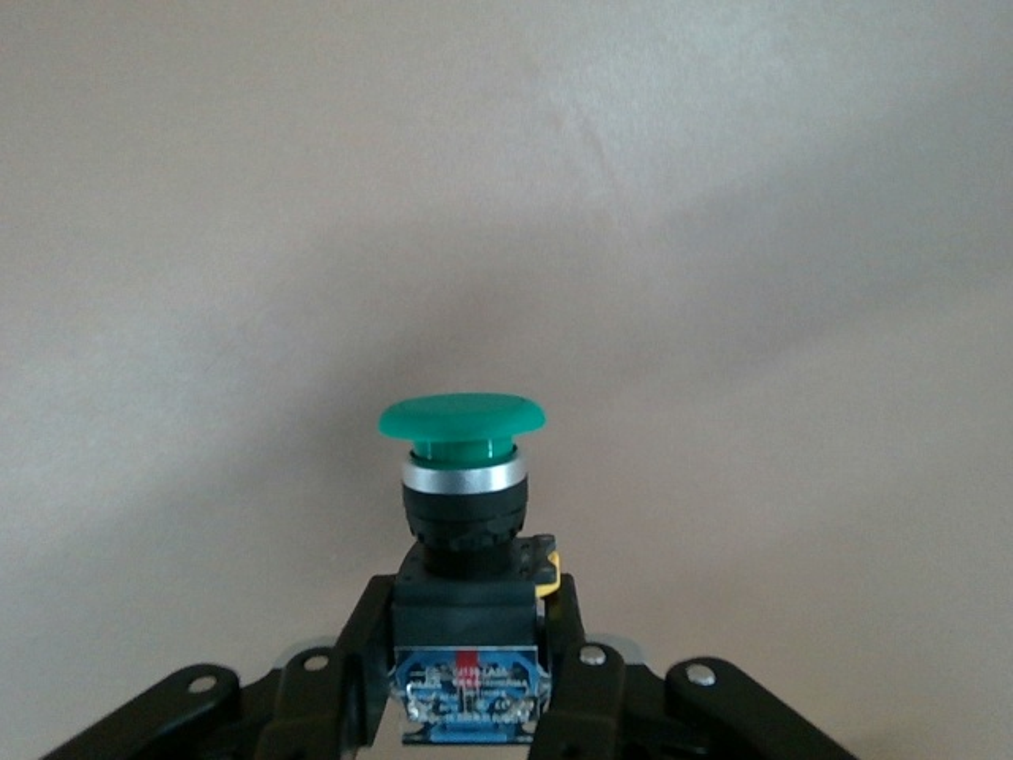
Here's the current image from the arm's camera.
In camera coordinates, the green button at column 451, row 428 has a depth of 14 centimeters.
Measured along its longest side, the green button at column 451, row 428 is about 4 centimeters.
